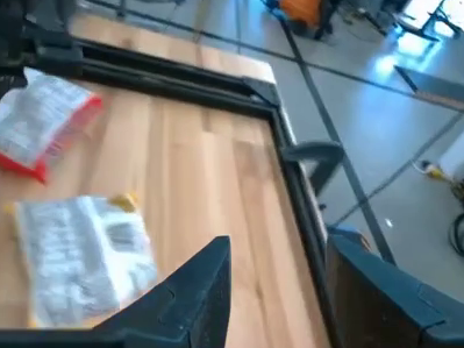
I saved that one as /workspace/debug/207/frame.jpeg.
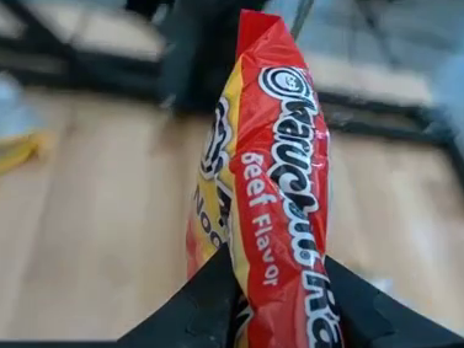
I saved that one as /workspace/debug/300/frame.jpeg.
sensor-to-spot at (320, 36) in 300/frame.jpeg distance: 2.37 meters
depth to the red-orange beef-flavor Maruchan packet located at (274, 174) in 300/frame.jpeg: 0.09 meters
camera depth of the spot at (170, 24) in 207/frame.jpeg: 2.54 meters
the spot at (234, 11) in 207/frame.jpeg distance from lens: 2.97 meters
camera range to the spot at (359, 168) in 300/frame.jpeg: 0.52 meters
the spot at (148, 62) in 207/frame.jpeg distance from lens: 0.56 meters
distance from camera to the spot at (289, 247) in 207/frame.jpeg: 0.43 meters
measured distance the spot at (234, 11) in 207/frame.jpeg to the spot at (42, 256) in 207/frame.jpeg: 2.99 meters
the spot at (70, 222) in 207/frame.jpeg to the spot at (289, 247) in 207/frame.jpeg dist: 0.23 meters
